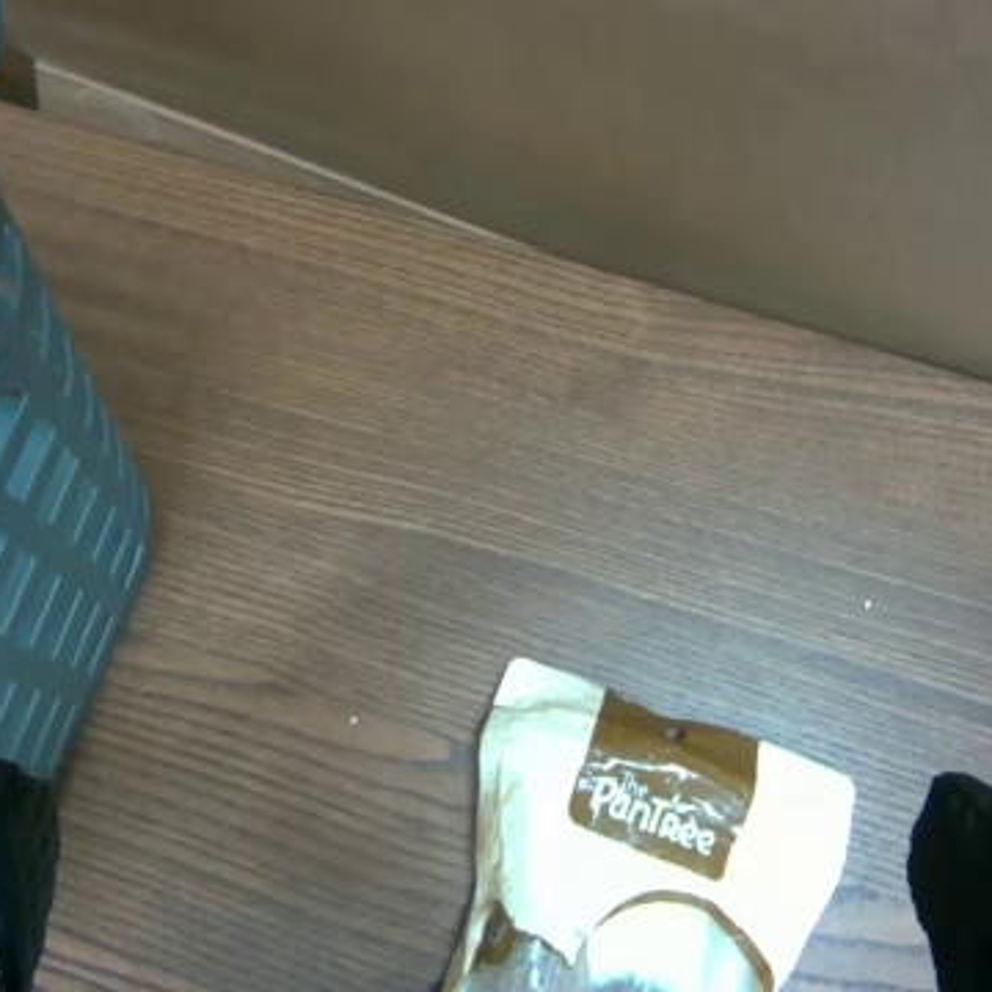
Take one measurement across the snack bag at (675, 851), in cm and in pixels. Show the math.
Physical size ≈ 14.8 cm
Edge pixels: (477, 824), (837, 874)
Apparent size = √((837 - 477)² + (874 - 824)²) = 363 px
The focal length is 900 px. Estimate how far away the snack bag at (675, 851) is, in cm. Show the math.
Depth = focal length × physical size / apparent size = 900 × 14.8 / 363 = 36.7 cm
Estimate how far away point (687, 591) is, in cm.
41.4
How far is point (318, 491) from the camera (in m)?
0.429
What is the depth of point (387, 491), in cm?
42.9
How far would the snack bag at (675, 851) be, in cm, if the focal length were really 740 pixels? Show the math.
Depth = focal length × physical size / apparent size = 740 × 14.8 / 363 = 30.2 cm
